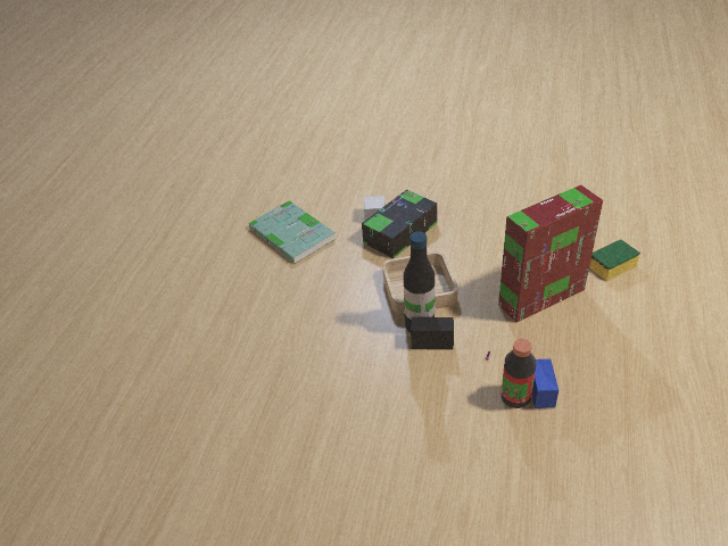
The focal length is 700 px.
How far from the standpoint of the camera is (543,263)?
4.371ft

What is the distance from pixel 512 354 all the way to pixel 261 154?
3.357 feet

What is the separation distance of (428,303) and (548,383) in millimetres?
266

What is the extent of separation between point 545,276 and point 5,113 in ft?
5.948

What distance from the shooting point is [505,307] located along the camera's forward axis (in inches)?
56.14

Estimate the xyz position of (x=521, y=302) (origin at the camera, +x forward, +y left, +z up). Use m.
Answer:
(1.374, -0.306, -0.056)

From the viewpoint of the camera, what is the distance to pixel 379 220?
1.585 m

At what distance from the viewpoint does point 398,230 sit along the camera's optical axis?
1553mm

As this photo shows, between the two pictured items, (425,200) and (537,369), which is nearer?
(537,369)

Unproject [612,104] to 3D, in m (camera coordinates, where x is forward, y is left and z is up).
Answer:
(1.996, -0.698, 0.475)

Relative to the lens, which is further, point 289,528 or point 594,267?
point 594,267

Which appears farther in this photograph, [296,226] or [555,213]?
[296,226]

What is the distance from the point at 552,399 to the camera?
1239mm

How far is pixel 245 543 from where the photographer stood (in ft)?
3.611

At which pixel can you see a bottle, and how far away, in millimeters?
[519,374], 1197 millimeters

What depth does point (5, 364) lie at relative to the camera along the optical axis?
141.2cm

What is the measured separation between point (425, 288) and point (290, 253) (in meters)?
0.395

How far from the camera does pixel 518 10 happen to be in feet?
8.213

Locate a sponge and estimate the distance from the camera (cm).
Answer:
(614, 259), 147.1 cm

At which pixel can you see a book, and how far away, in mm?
[291,231], 1639 mm
